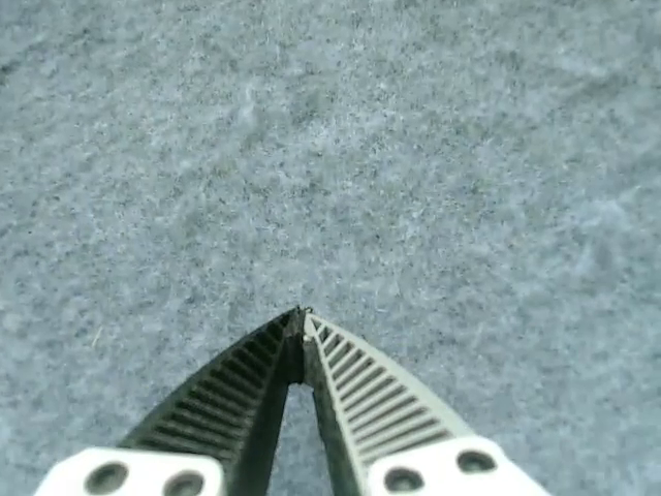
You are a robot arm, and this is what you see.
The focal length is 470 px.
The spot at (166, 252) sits 14.8 cm from the camera.
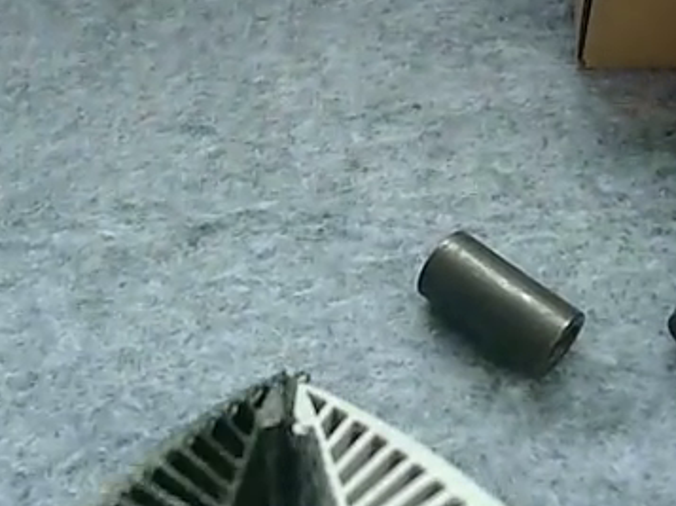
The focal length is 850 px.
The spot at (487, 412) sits 18.8 cm from the camera.
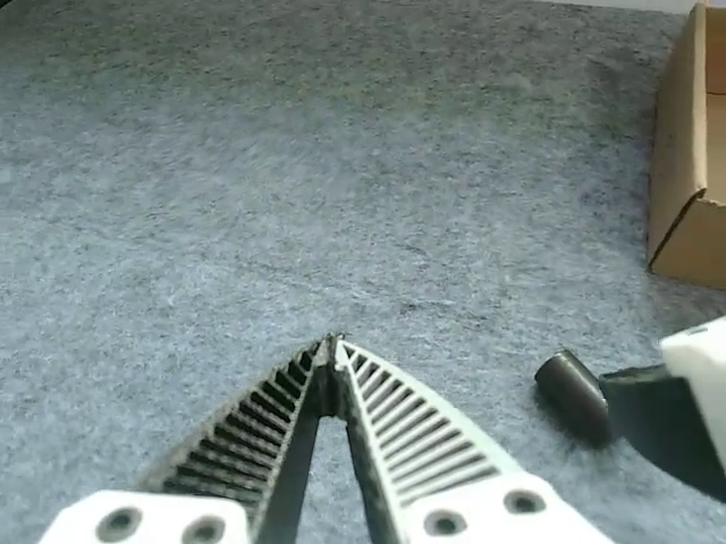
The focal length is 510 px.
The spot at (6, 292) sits 25.6 cm from the camera.
